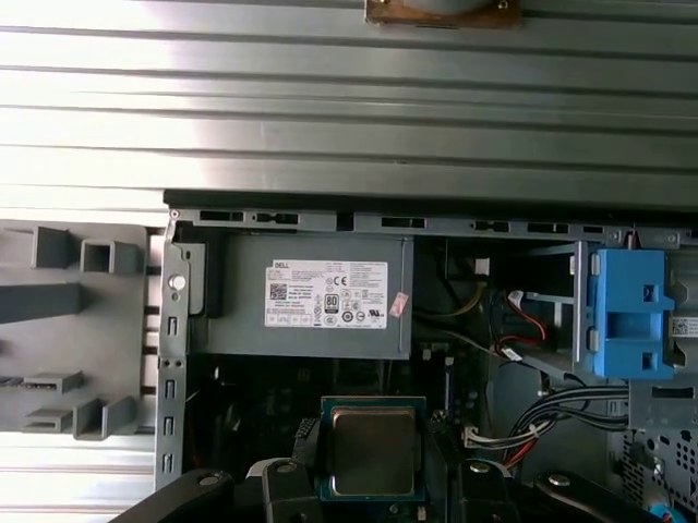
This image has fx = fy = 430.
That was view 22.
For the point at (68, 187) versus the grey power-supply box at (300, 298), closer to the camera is the grey power-supply box at (300, 298).
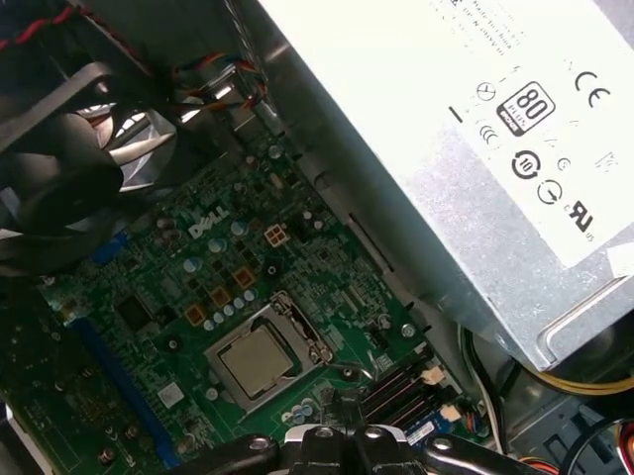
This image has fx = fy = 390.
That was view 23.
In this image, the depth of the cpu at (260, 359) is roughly twenty-three centimetres.
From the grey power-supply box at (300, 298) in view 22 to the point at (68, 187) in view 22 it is thirty-one centimetres.
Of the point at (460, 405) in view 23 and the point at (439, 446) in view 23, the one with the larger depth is the point at (460, 405) in view 23.
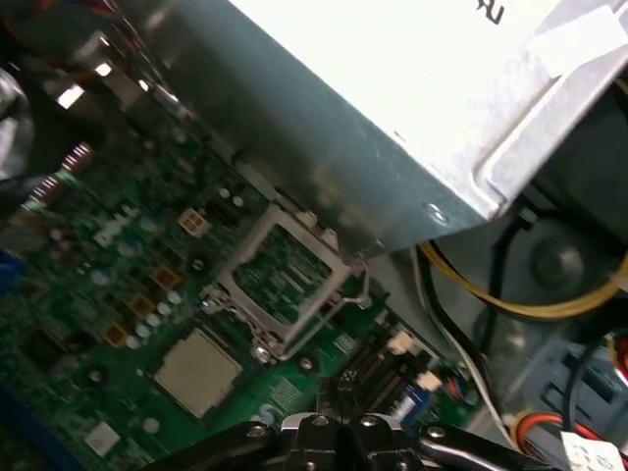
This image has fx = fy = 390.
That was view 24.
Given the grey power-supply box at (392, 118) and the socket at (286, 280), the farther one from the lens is the socket.
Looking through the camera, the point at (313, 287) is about twenty centimetres away.
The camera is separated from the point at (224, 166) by twenty-one centimetres.
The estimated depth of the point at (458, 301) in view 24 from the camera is twenty-one centimetres.
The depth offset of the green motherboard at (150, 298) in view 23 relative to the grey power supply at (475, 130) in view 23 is fourteen centimetres.
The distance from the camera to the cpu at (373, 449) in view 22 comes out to fifteen centimetres.
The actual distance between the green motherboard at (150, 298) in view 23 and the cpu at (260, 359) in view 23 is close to eight centimetres.
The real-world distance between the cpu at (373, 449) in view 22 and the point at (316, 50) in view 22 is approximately forty-one centimetres.
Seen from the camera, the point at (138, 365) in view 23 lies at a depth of twenty-four centimetres.
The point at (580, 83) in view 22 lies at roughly forty-four centimetres from the camera.
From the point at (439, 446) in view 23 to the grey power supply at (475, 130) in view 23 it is eight centimetres.
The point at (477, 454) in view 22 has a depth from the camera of forty-one centimetres.
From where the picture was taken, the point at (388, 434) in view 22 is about fifteen centimetres away.
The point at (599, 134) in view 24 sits sixteen centimetres from the camera.
